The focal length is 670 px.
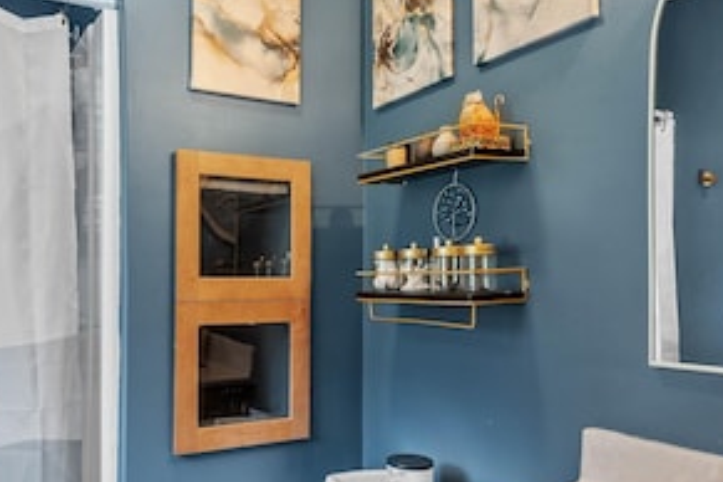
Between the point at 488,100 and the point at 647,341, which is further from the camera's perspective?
the point at 488,100

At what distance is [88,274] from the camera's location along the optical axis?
5.44ft

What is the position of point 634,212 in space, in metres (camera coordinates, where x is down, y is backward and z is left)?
(-0.04, -1.27, -0.47)

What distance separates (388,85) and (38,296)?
106 cm

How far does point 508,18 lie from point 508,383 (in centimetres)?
77

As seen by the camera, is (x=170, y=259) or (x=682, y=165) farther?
(x=170, y=259)

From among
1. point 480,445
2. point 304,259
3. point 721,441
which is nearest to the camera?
point 721,441

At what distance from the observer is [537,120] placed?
1458mm

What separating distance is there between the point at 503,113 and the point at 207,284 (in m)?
0.80

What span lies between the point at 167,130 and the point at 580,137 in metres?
0.95

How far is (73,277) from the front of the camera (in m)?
1.59

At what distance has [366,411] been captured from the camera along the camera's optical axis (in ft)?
6.15

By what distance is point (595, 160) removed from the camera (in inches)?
52.8

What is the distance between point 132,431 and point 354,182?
91 cm

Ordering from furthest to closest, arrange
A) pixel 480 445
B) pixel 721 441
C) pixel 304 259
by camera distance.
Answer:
pixel 304 259 → pixel 480 445 → pixel 721 441

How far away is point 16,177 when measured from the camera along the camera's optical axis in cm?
155

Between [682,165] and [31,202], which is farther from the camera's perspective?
[31,202]

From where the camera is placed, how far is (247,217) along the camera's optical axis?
5.75ft

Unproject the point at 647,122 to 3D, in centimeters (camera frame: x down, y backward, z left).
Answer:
(-19, -127, -48)

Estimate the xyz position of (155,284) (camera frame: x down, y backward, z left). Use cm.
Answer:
(11, -161, 52)

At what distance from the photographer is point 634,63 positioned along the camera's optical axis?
51.0 inches

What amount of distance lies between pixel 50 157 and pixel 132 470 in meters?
0.80

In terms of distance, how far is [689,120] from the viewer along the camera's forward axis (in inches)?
47.5
